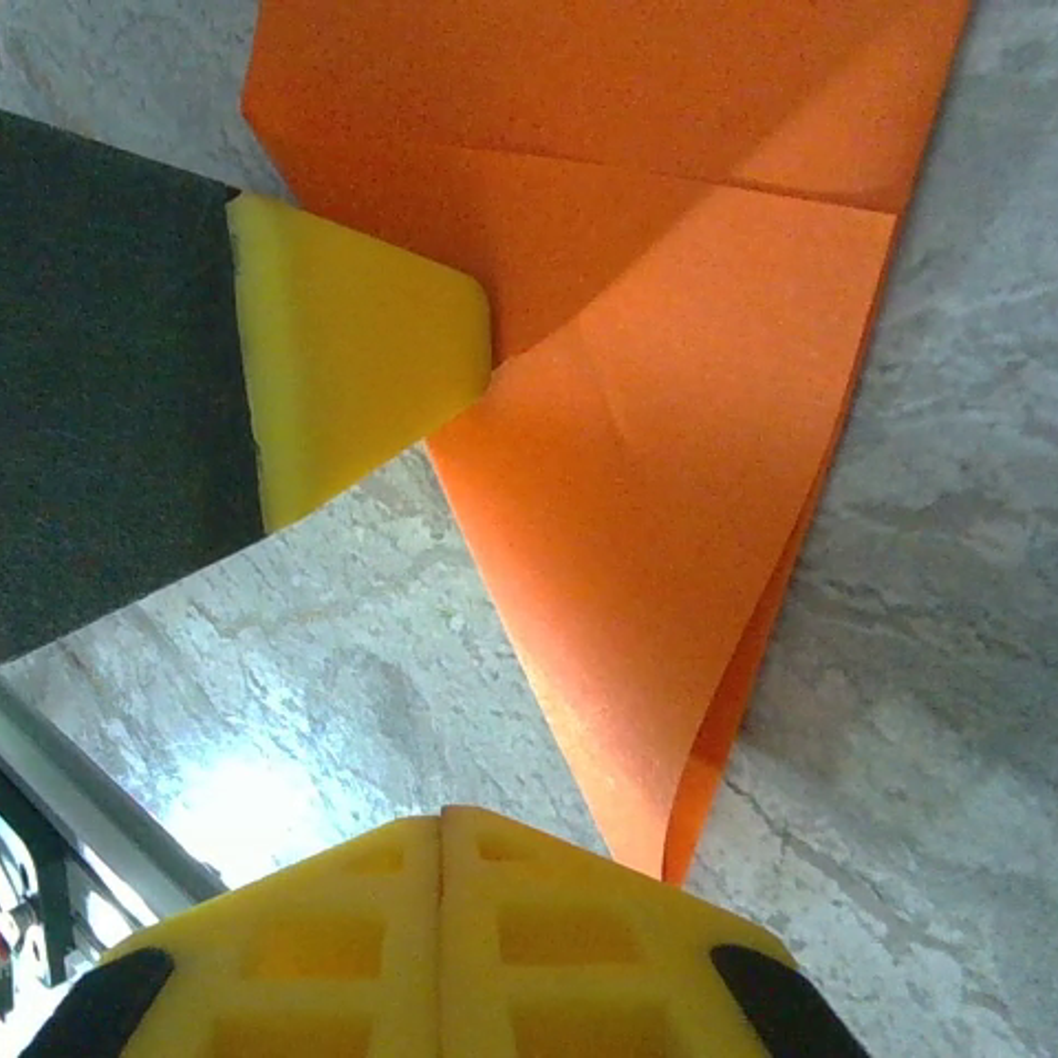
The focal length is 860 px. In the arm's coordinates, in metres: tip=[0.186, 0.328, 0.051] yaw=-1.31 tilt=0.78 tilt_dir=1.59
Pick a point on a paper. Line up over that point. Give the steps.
Paper: at (673, 186)
Where the gripper would land: (609, 742)
Offset right in the picture ≈ 0.006 m
Offset up in the picture ≈ 0.070 m
Picture right, in the arm's axes = (cos(yaw), sin(yaw)) = (cos(-1.31), sin(-1.31)) = (0.258, -0.966)
Picture up, in the arm's axes = (-sin(yaw), cos(yaw)) = (0.966, 0.258)
Move = offset right × picture right + offset up × picture up = 0.006 × (0.258, -0.966) + 0.070 × (0.966, 0.258) = (0.069, 0.012) m
Target = tip + move = (0.186, 0.328) + (0.069, 0.012) = (0.255, 0.340) m
Distance to move = √(0.069² + 0.012²) = 0.070 m
Lined up before moving (within 0.02 m)? 0.070 ≥ 0.02, so no
